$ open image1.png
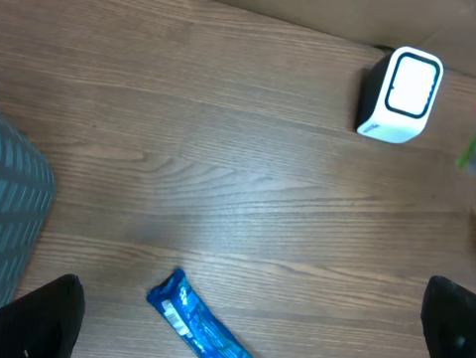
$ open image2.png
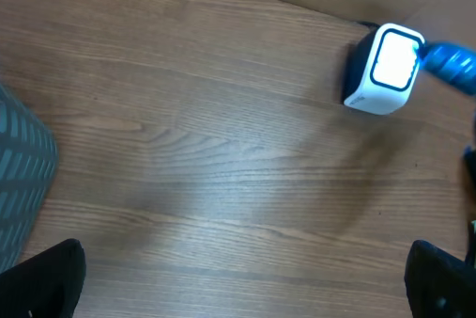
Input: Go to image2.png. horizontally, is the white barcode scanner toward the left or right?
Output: right
